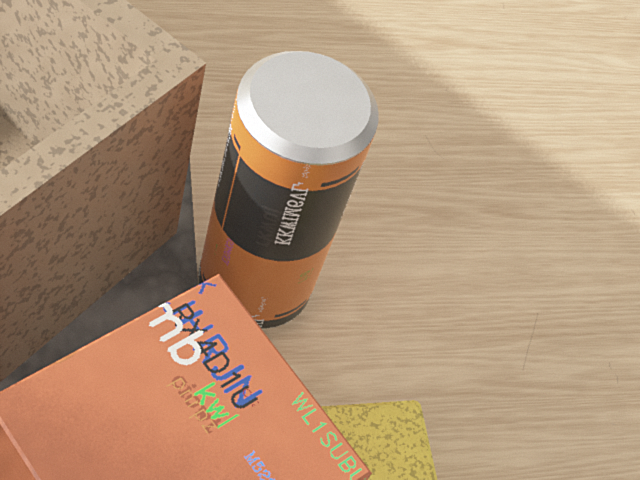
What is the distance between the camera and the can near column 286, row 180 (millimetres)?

approximately 394 millimetres

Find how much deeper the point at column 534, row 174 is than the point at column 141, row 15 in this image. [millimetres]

approximately 159 millimetres

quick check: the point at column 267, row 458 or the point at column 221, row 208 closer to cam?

the point at column 267, row 458

